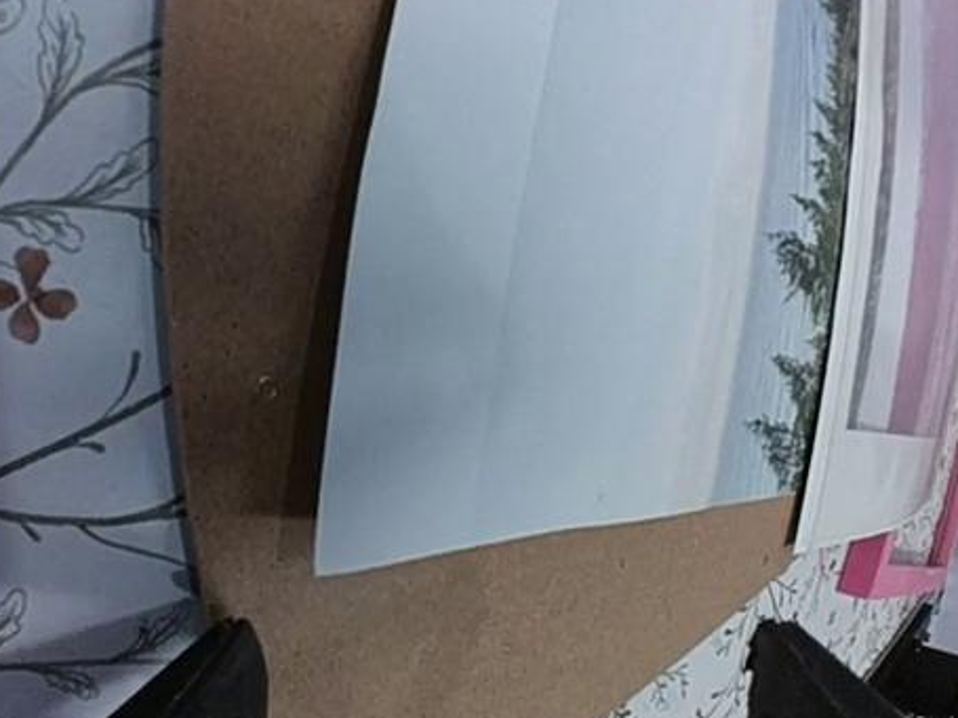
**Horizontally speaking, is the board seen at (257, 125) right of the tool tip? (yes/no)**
no

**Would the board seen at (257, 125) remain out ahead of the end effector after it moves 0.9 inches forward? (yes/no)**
yes

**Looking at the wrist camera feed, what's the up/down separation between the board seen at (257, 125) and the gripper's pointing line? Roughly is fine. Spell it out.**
up: three inches

